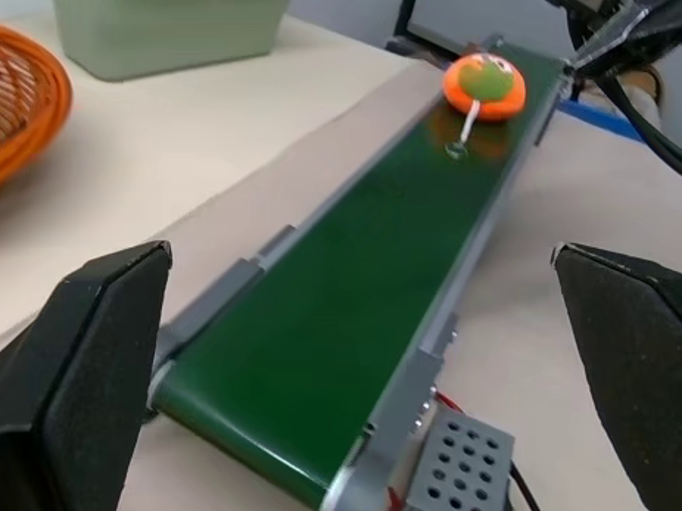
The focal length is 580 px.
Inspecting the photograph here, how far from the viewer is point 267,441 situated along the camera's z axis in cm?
21.1

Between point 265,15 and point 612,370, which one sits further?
point 265,15

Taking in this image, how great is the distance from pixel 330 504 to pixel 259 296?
0.098 metres

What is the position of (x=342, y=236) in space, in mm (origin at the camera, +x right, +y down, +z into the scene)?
(0, -10, 315)

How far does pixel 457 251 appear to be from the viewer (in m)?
0.327

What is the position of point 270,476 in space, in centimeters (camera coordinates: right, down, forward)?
(-2.5, 7.9, 21.0)

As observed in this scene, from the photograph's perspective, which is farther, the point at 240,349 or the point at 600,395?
the point at 240,349

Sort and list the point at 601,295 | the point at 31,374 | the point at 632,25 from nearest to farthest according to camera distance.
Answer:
1. the point at 31,374
2. the point at 601,295
3. the point at 632,25

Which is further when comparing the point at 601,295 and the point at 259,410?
the point at 259,410

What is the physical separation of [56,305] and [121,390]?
1.4 centimetres

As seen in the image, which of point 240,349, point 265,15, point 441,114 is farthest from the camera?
point 265,15

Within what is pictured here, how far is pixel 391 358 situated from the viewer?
0.254 m

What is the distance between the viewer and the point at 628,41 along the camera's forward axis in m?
0.182

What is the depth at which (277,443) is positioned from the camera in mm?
211

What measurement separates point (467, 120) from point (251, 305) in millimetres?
291

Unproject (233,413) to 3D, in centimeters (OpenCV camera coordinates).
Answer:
(-4.0, 5.8, 21.7)

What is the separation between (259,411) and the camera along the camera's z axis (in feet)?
0.720

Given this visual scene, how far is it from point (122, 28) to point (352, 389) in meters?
0.433

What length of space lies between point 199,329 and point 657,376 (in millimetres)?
193

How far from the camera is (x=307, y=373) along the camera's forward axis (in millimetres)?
238

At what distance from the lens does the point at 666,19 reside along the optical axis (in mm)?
185

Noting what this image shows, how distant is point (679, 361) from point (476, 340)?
298mm

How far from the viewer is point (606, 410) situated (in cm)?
9.1
